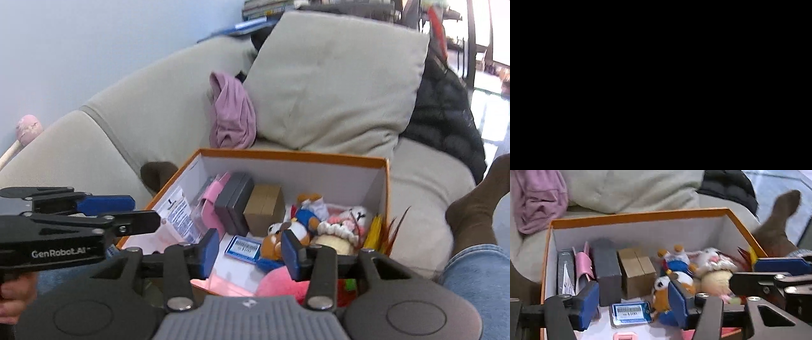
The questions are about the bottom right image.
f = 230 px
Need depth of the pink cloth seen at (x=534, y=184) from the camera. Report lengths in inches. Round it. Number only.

17

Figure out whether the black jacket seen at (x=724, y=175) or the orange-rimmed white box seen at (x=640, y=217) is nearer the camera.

orange-rimmed white box

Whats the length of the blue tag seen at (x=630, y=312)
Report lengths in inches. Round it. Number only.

2

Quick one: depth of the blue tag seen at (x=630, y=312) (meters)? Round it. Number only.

0.31

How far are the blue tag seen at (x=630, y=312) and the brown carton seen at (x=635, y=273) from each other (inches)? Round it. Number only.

2

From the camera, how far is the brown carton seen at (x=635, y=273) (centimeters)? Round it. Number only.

31

